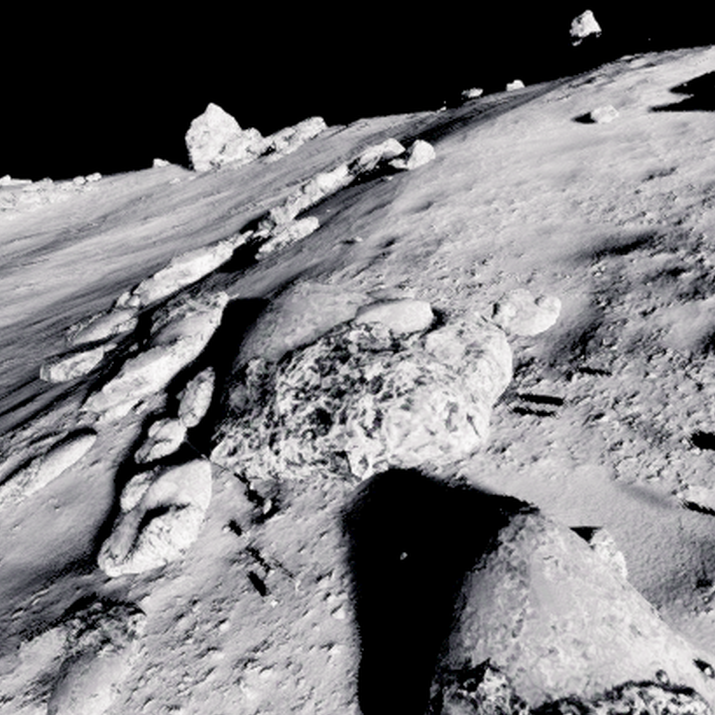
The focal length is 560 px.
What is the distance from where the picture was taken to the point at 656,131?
943 centimetres

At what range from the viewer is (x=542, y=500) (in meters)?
3.64

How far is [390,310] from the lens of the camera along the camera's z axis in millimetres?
4505

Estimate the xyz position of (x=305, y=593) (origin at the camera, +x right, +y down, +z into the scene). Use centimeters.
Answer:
(-33, 151, 353)

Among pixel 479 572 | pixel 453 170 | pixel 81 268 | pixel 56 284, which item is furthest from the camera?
pixel 81 268

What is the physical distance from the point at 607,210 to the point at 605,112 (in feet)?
15.3

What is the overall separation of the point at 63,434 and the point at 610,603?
554 cm

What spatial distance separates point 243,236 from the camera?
12194 mm

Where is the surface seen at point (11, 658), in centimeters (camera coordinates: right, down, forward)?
(-226, 197, 365)

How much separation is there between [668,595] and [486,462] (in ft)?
4.81

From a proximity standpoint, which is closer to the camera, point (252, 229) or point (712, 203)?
point (712, 203)

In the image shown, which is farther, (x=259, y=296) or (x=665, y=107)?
(x=665, y=107)

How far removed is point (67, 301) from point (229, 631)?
1284 centimetres

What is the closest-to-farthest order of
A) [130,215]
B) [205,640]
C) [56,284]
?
[205,640] → [56,284] → [130,215]

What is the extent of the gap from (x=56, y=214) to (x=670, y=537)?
33838 millimetres

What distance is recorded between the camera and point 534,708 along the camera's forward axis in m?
2.27

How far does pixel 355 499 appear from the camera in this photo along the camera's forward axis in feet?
13.6

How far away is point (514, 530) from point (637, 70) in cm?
1316

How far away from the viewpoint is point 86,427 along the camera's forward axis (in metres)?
6.06

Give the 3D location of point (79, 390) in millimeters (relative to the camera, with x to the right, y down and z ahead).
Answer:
(-3449, 419, 7023)

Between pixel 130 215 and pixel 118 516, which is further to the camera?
pixel 130 215

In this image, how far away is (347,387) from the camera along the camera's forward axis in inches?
153

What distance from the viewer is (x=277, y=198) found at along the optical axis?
60.8 feet
